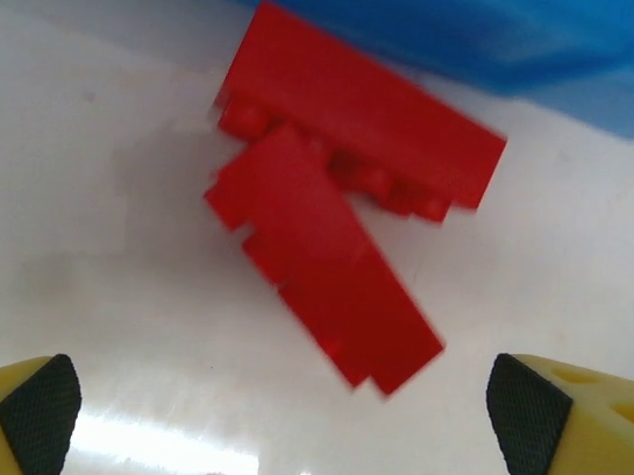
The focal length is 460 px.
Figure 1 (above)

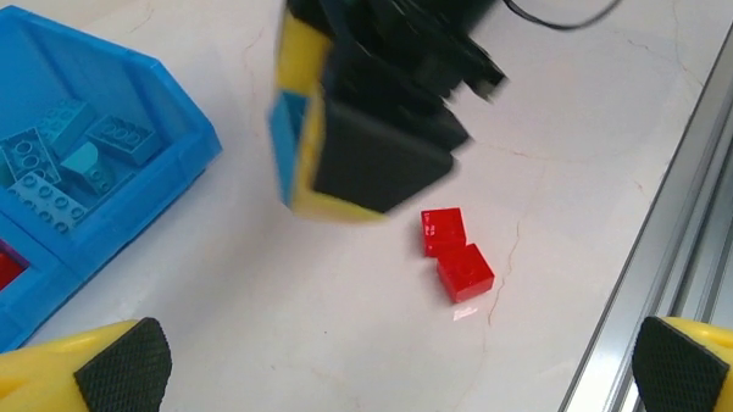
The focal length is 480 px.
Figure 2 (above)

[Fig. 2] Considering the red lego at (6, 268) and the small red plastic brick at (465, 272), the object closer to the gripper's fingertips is the small red plastic brick.
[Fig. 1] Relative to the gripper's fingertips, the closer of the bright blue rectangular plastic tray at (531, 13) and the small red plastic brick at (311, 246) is the small red plastic brick.
